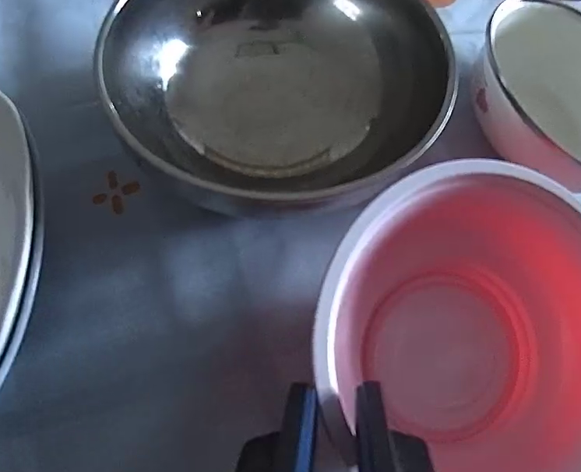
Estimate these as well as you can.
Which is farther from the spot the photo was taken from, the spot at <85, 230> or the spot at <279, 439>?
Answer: The spot at <85, 230>.
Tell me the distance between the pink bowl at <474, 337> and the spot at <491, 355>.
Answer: Around 1.0 centimeters.
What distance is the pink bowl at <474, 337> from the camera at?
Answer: Around 17.2 centimeters.
